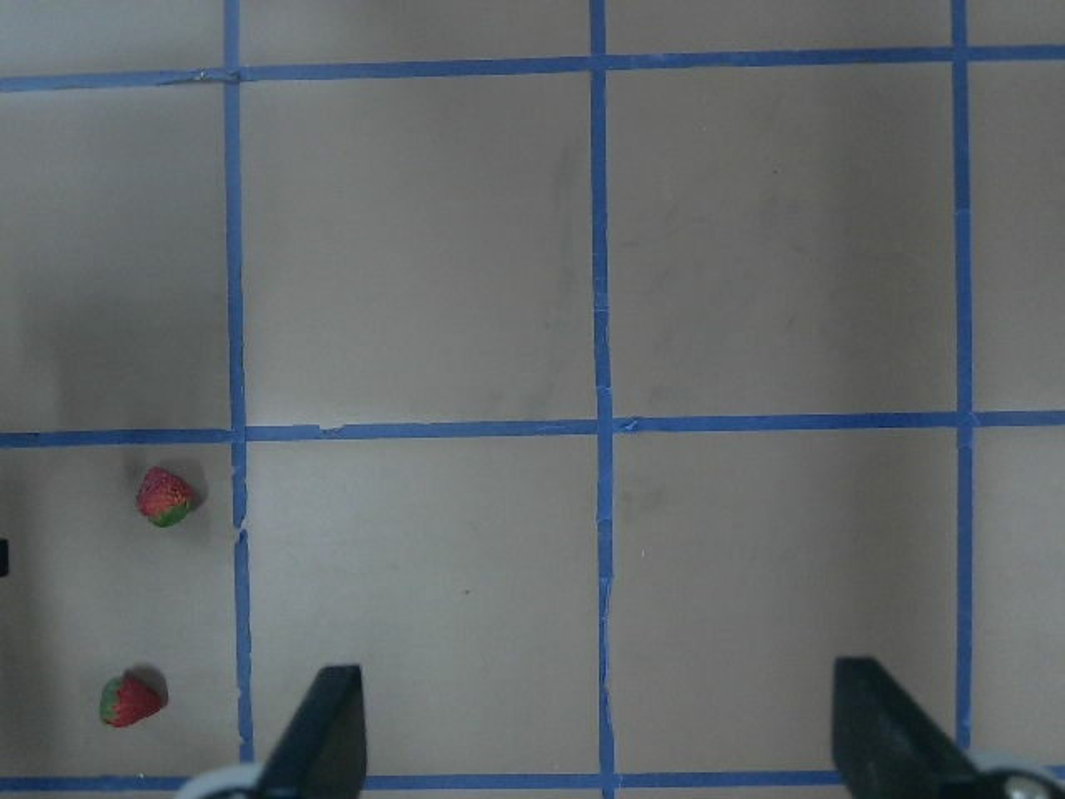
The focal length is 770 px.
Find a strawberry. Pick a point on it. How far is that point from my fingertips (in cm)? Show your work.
Where the fingertips would meet: at (593, 680), depth ≈ 16.0 cm
Strawberry: at (163, 498), depth ≈ 48.7 cm
Forward = object depth - fingertip depth = 48.7 - 16.0 = 32.7 cm
Right of the fingertips ≈ -24.6 cm
Down from the fingertips ≈ 0.3 cm
Total distance = √(forward² + right² + down²) = √(32.7² + (-24.6)² + 0.3²) = 40.9 cm
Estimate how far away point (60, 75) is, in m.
0.509
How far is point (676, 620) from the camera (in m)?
0.512
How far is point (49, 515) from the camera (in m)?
0.516
